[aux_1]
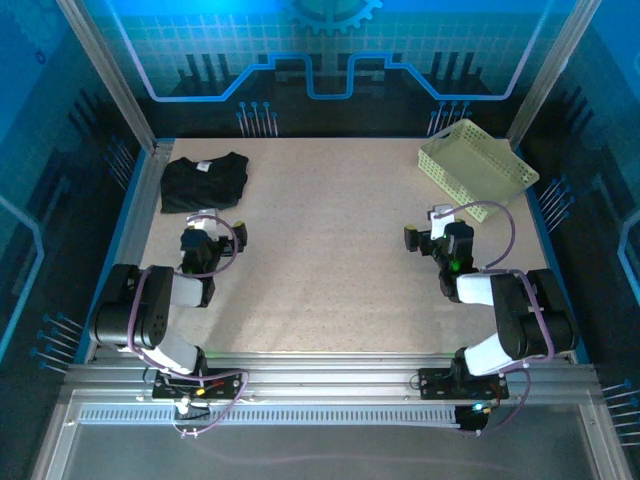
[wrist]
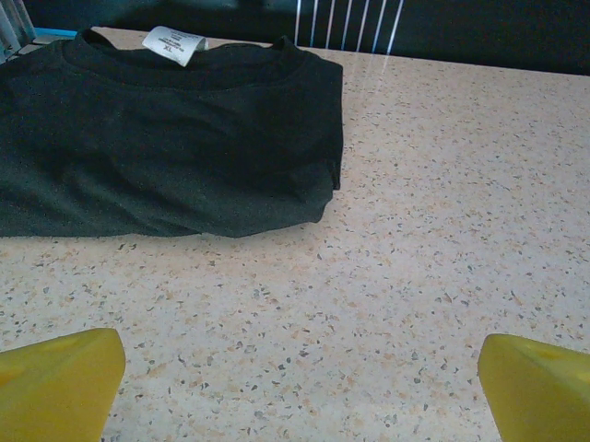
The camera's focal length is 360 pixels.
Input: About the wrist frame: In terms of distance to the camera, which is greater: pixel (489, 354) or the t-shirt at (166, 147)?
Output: The t-shirt at (166, 147).
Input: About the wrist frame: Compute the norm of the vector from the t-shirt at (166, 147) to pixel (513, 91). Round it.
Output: Roughly 36 cm.
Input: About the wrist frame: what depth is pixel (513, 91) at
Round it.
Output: Roughly 38 cm.
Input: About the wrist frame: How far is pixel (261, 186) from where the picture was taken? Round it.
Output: Roughly 19 cm.
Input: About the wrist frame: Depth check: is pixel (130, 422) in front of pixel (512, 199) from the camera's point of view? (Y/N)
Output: Y.
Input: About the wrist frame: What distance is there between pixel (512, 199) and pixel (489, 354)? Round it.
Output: Roughly 21 cm.
